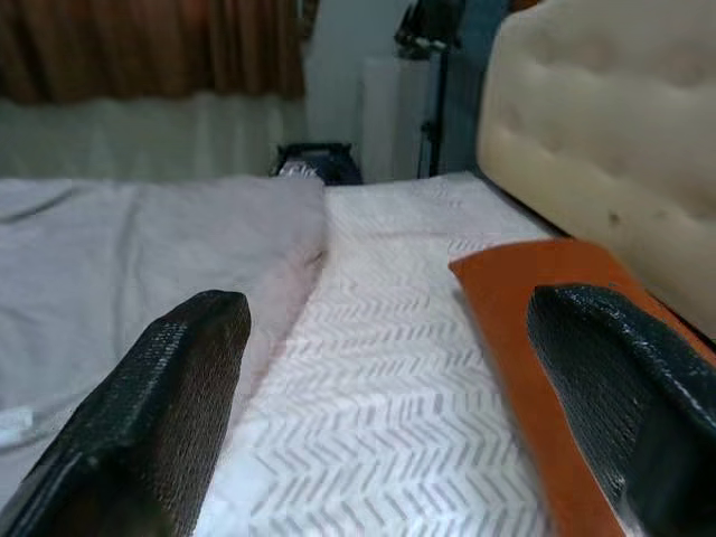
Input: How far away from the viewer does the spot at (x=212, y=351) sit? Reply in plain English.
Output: In camera coordinates, the spot at (x=212, y=351) has a depth of 3.2 inches.
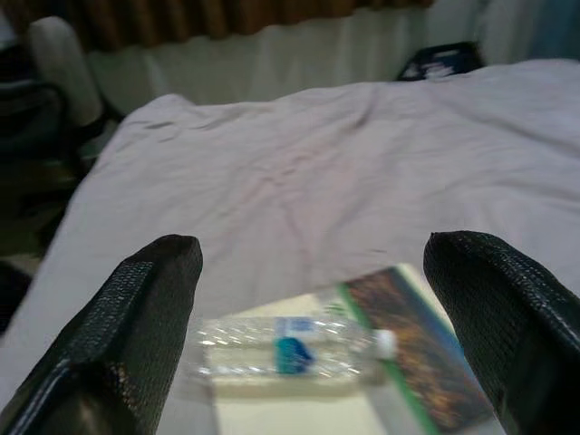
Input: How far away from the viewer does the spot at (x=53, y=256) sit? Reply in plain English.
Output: In camera coordinates, the spot at (x=53, y=256) has a depth of 22.7 inches.
